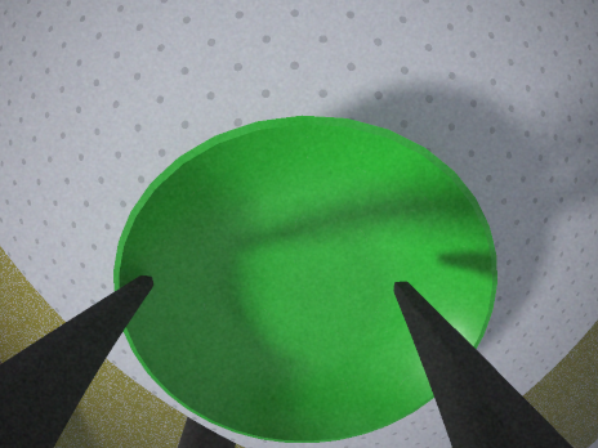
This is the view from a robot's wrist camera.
Question: Which one is closer up, pixel [89, 268] or pixel [250, 92]?
Answer: pixel [250, 92]

Question: How much deeper does the bowl at pixel [302, 276] sit in the image than pixel [222, 28]? [mm] Digits only.
Answer: 35

Question: Measure pixel [89, 268] to the bowl at pixel [302, 276], straight line. [mm] Digits only.
Answer: 129

Question: What depth does the camera see pixel [7, 74] at? [mm] Digits only.
Answer: 121

